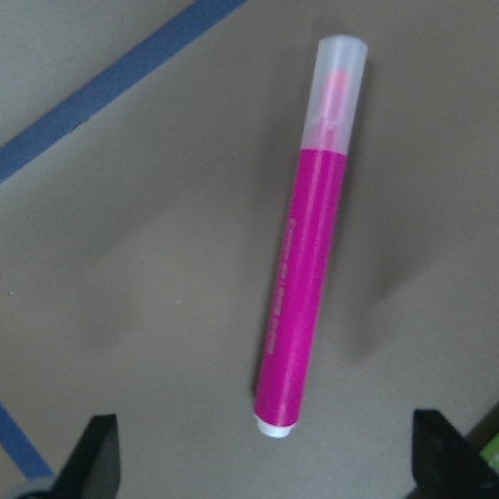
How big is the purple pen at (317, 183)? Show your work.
Real size ~ 13.5 cm
Edges: (270, 436), (345, 35)
Size in pixels = sqrt((345 - 270)**2 + (436 - 35)**2) = 408 px
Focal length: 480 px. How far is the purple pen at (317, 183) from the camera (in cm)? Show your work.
Depth = focal length * real size / size in pixels = 480 * 13.5 / 408 = 15.9 cm
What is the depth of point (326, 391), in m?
0.176
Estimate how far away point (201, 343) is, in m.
0.176
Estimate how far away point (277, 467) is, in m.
0.180
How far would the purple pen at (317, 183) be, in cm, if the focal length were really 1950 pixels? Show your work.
Depth = focal length * real size / size in pixels = 1950 * 13.5 / 408 = 64.5 cm
